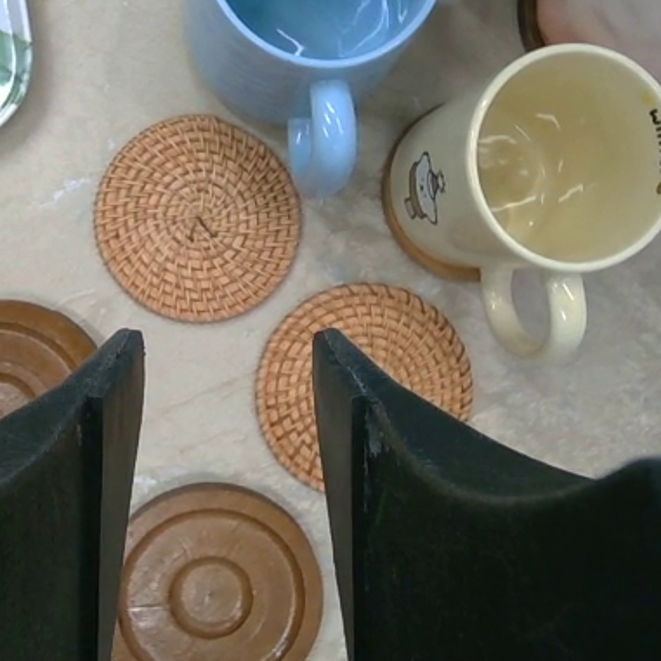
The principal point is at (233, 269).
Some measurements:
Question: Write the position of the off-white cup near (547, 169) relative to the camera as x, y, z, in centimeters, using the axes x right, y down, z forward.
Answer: [15.0, -4.8, 32.4]

